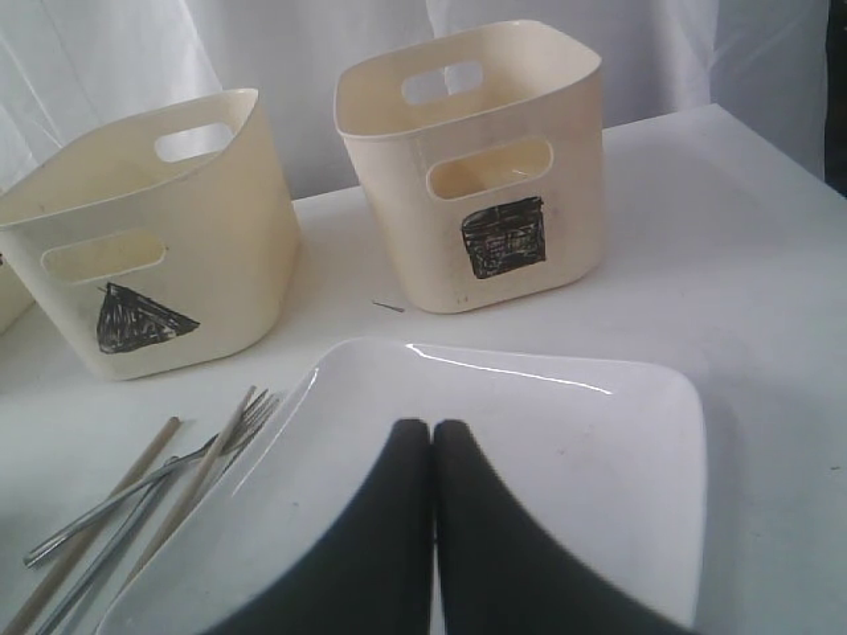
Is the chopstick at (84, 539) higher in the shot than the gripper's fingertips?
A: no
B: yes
A
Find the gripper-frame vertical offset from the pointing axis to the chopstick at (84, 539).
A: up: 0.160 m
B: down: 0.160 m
B
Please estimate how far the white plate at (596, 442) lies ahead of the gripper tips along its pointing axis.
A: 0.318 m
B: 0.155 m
B
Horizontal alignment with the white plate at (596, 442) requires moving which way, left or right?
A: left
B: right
B
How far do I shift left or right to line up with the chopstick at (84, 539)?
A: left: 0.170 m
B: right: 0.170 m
A
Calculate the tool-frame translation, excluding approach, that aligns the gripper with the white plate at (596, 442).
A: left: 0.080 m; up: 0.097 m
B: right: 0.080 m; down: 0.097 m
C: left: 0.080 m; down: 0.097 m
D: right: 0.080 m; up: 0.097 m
B
